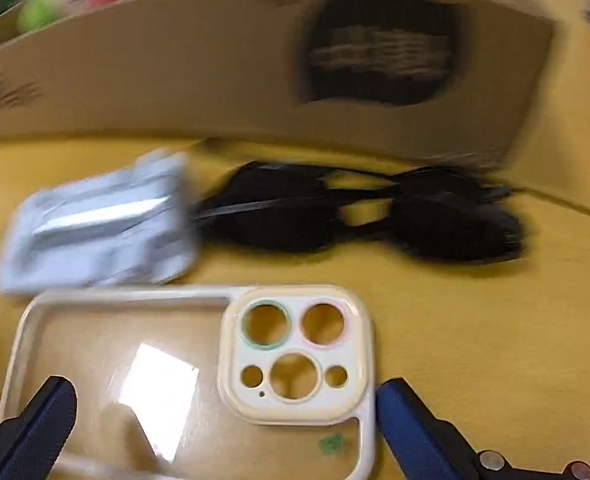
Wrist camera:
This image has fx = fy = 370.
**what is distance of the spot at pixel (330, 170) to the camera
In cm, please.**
16.4 centimetres

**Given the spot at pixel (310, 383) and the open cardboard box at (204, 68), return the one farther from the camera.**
The open cardboard box at (204, 68)

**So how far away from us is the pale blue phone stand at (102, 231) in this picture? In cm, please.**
13.5 centimetres

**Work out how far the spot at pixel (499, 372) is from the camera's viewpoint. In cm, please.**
11.3 centimetres

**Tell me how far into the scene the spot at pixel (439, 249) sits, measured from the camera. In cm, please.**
13.3 centimetres

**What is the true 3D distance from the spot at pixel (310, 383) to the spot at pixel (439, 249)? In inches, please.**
2.7 inches

